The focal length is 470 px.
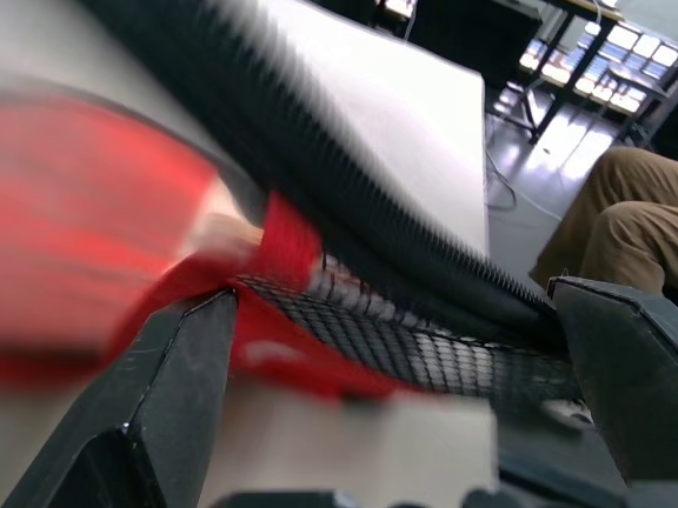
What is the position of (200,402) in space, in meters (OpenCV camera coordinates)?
(-0.023, 0.025, 0.079)

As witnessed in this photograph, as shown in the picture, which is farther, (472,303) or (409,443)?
(409,443)

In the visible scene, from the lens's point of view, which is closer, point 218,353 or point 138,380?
point 138,380

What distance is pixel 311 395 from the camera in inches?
7.21

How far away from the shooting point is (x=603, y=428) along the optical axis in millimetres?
83

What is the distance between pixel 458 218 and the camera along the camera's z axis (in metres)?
0.32

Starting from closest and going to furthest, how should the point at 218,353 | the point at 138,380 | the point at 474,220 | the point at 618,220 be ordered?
the point at 138,380 < the point at 218,353 < the point at 474,220 < the point at 618,220

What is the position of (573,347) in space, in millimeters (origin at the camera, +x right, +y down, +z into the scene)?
(48, 19, 94)

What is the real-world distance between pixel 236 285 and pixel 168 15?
0.05m

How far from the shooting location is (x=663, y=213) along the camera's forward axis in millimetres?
820

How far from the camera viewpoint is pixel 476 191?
35.0cm

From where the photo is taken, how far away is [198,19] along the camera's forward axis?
72mm

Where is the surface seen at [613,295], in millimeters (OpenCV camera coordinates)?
(50, 8, 83)

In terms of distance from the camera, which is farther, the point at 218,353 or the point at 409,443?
the point at 409,443

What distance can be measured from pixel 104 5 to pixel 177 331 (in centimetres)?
5.1

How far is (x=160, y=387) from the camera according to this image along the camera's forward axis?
2.59 inches

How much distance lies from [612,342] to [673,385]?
0.02 meters

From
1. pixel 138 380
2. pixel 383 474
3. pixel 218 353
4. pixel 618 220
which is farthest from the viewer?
pixel 618 220

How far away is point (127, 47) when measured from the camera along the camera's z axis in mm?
72

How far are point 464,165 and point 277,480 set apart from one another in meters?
0.29

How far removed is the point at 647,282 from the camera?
0.79 m
